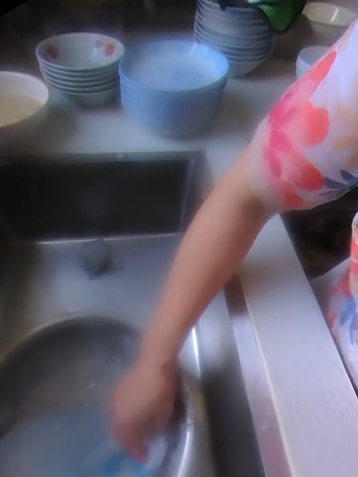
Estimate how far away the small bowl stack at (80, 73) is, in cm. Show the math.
Edges: (35, 51), (124, 51)
Physical span ≈ 16.2 cm
Span in pixels = 124 − 35 = 89 px
Focal length ≈ 300 px
Depth = focal length × physical span / span in pixels = 300 × 16.2 / 89 = 54.6 cm
